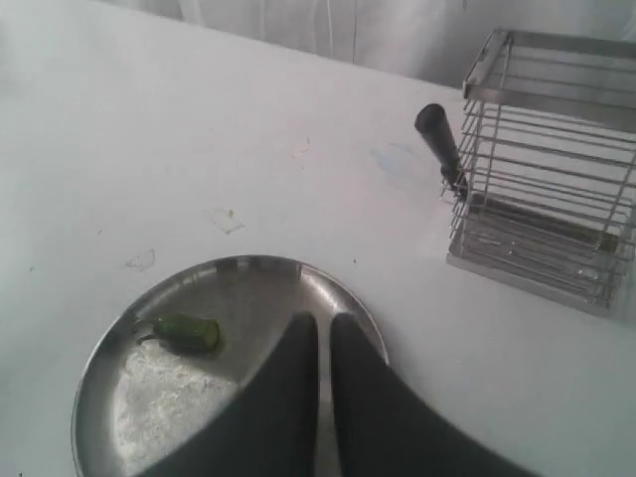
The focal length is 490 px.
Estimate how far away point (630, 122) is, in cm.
33.4
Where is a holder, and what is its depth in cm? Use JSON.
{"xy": [556, 168], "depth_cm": 62.7}
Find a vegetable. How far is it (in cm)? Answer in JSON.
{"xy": [186, 334], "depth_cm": 45.0}
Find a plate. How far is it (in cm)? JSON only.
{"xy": [110, 370], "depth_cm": 43.2}
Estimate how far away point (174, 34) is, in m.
0.964
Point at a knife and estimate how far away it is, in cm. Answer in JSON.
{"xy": [441, 144], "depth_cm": 38.4}
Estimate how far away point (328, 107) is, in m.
0.763
